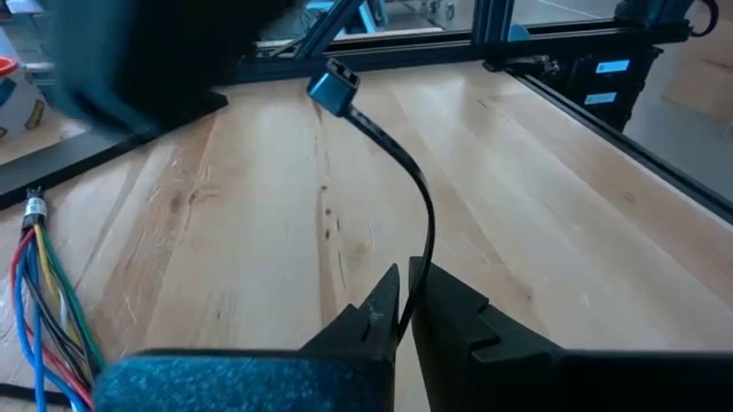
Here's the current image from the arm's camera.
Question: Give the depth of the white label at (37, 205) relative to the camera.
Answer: 9.1 inches

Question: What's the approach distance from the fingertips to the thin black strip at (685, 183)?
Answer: 5.6 inches

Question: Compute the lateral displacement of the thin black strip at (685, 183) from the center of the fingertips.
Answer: right: 8.0 inches

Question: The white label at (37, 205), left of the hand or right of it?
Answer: left

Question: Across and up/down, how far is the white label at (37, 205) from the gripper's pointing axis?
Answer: left: 8.7 inches; down: 0.9 inches

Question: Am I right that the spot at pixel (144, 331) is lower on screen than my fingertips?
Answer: yes

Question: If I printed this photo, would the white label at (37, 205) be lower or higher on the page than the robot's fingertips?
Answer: higher

